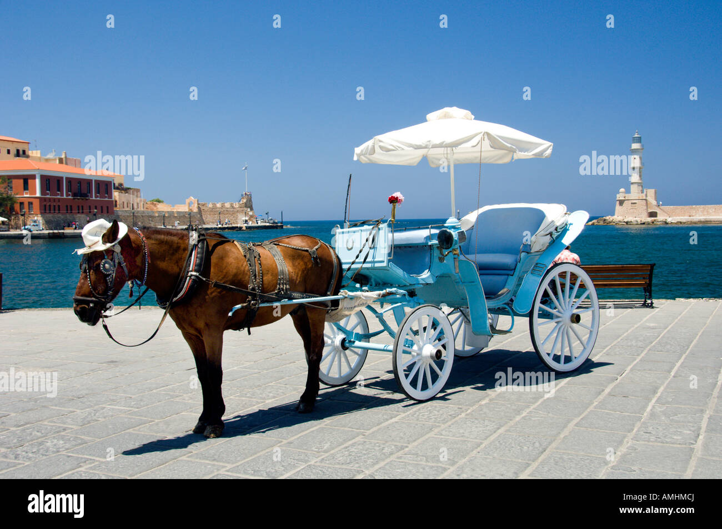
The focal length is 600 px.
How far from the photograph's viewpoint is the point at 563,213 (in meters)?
6.39

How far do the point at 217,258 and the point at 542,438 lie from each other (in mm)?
2646

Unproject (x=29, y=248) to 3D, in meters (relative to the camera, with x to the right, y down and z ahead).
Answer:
(-33.01, -1.55, 60.03)

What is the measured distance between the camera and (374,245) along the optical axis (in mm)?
5445

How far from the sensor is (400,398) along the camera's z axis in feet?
17.9

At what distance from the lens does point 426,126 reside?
615 centimetres

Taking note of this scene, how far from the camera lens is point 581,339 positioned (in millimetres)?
6500

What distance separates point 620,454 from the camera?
3846 millimetres

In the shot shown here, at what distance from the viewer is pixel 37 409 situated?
5.14 metres

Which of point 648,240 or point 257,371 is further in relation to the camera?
point 648,240

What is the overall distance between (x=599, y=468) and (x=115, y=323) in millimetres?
8980

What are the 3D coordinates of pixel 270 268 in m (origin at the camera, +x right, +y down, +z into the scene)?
(-0.71, 0.03, 4.72)

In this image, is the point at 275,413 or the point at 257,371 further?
the point at 257,371

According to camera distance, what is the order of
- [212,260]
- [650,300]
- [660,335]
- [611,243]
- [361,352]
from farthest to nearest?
1. [611,243]
2. [650,300]
3. [660,335]
4. [361,352]
5. [212,260]

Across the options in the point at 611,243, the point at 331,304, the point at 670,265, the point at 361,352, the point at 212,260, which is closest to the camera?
the point at 212,260

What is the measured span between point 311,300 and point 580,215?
3.51 metres

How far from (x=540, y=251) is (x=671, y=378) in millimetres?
1735

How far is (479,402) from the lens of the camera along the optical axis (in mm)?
5219

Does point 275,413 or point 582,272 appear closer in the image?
point 275,413

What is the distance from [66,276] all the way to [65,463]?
1509 inches

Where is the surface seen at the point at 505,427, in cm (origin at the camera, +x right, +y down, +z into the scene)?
(106, 121, 446)
